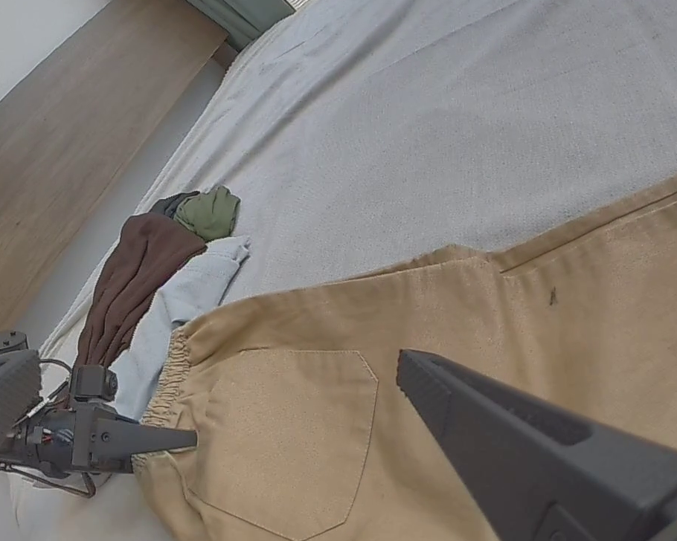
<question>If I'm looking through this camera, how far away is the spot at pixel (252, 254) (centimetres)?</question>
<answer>about 46.6 cm</answer>
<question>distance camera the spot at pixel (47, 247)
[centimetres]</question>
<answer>about 76.9 cm</answer>
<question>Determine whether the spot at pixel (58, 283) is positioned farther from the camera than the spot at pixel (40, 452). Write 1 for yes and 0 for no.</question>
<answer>1</answer>
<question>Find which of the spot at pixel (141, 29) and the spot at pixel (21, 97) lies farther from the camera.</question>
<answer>the spot at pixel (141, 29)</answer>
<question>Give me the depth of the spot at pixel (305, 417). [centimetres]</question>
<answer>about 26.5 cm</answer>
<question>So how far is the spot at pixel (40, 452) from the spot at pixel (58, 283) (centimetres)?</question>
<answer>about 70.9 cm</answer>
